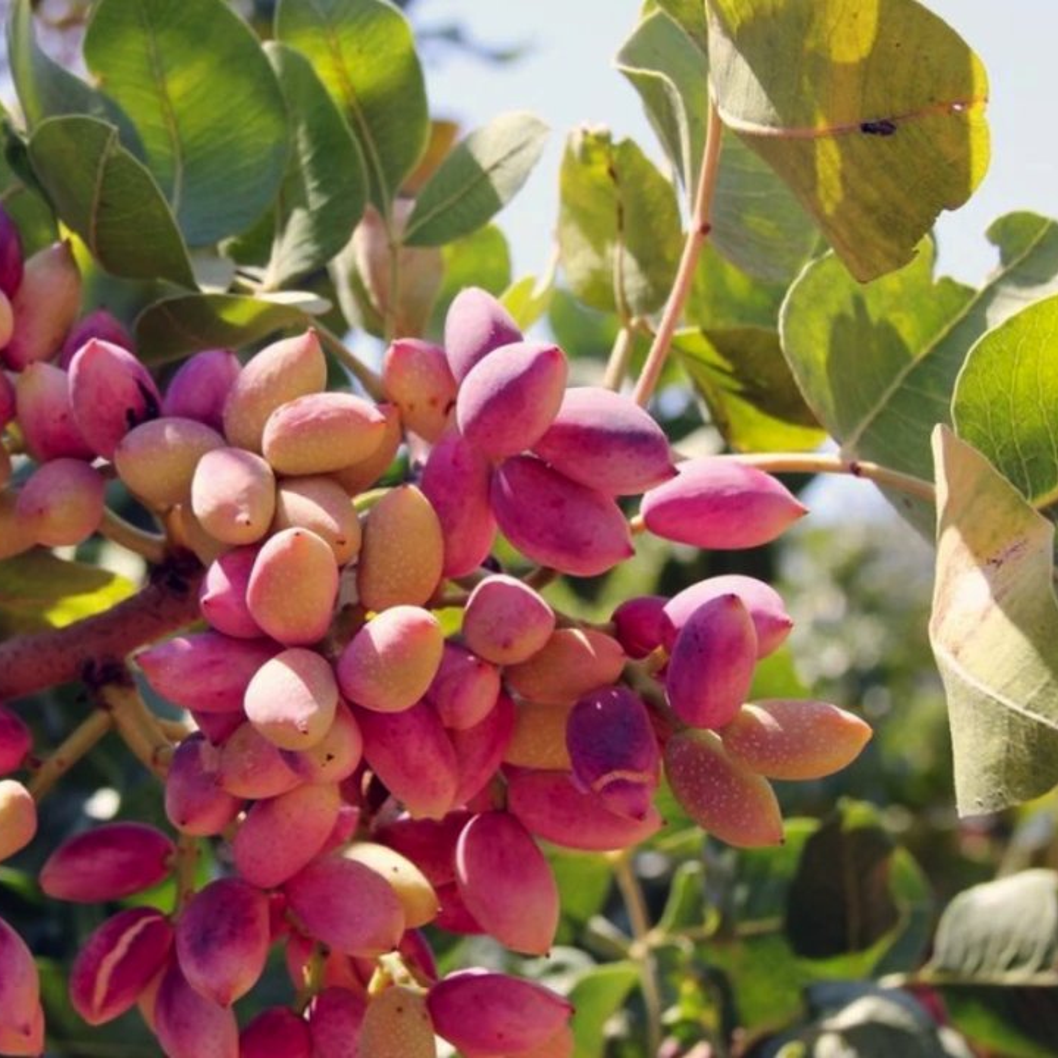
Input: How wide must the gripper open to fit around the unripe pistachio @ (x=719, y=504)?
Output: 1.2 cm, roughly.
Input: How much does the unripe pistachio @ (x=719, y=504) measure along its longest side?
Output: Around 2.3 cm long.
